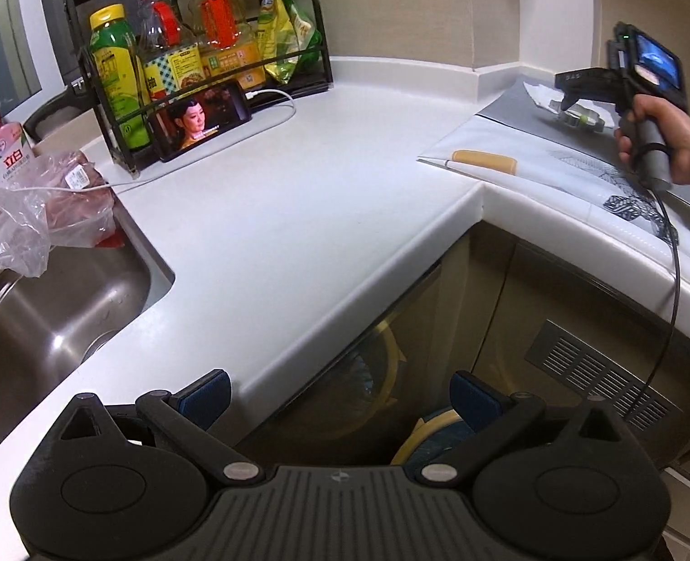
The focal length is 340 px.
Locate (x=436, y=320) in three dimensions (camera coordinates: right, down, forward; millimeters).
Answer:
(103, 44, 367)

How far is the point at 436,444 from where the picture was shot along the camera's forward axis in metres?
0.446

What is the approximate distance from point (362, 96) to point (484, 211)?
344 millimetres

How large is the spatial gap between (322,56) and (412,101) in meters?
0.221

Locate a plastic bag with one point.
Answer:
(37, 216)

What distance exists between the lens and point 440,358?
0.466m

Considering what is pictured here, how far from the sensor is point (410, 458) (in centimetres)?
42.4

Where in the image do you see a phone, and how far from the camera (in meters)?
[201, 121], 0.434 meters

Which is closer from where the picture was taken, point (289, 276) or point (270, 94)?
point (289, 276)

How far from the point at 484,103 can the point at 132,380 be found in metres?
0.538

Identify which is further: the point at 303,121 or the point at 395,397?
the point at 303,121

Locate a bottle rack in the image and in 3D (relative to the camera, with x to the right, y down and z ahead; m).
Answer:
(201, 57), at (-0.230, -0.361, 0.418)

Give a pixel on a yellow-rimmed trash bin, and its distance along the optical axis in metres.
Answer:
(434, 425), 0.448 metres

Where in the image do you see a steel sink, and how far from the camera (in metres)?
(55, 316), 0.396 metres

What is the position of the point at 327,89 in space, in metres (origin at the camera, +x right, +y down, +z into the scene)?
(-0.033, -0.365, 0.568)

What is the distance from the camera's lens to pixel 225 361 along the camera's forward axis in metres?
0.177

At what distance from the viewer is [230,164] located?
369 millimetres

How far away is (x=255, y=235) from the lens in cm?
25.7

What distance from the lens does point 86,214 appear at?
36.6cm

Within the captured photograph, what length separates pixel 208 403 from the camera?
11.5 cm

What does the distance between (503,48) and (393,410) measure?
2.004 ft

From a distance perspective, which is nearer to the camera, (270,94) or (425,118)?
(425,118)

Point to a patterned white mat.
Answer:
[577,171]
